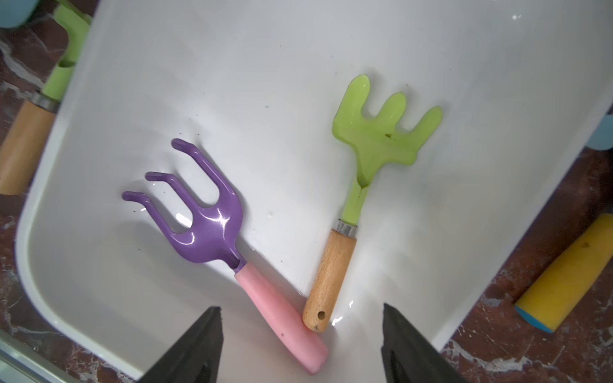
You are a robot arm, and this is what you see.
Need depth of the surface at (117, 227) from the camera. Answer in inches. 7.0 in
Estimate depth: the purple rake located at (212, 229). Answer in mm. 185 mm
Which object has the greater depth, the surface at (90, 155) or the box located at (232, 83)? The box located at (232, 83)
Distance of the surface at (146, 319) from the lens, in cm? 15.9 cm
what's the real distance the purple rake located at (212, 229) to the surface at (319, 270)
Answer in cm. 9.6 cm
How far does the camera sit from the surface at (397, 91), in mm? 175 mm
